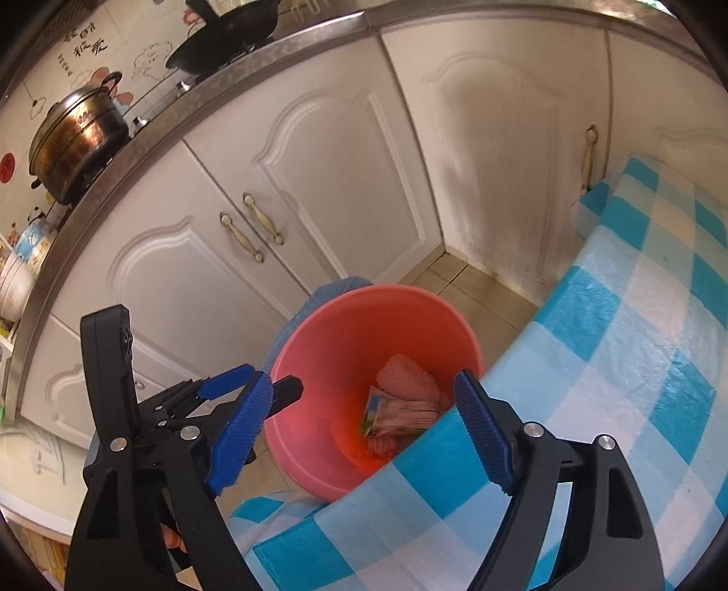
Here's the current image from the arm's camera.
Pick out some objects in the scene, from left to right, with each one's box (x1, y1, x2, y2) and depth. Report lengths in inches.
white kitchen cabinet: [20, 144, 307, 446]; 18.9 in
white kitchen cabinet: [185, 39, 442, 291]; 18.7 in
pink plastic bucket: [265, 285, 484, 502]; 14.0 in
white kitchen cabinet: [384, 14, 609, 304]; 13.3 in

